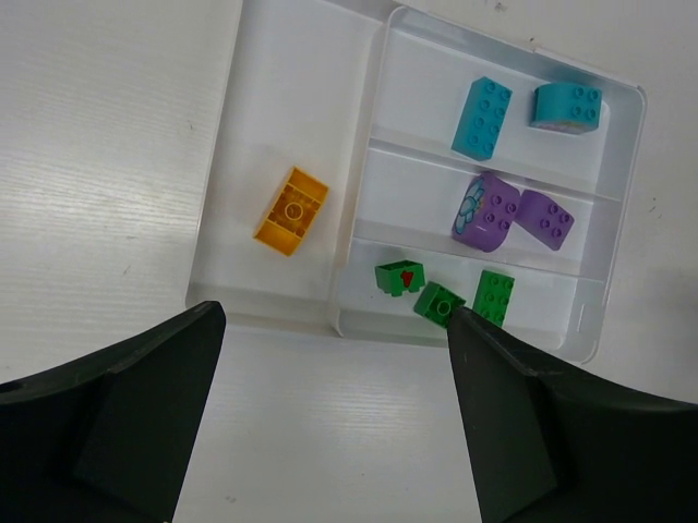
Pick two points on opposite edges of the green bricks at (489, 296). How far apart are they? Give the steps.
Actual size ~ 3.3 cm
Opposite edges: (475, 293), (508, 302)
Apparent size = sqrt((508 - 475)**2 + (302 - 293)**2) = 34 px
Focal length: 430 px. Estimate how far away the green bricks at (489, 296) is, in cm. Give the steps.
Depth = focal length * actual size / apparent size = 430 * 3.3 / 34 = 41.7 cm
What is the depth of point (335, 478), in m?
0.39
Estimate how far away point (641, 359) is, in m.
0.48
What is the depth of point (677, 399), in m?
0.51
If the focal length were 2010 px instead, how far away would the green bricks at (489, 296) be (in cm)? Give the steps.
Depth = focal length * actual size / apparent size = 2010 * 3.3 / 34 = 195.1 cm
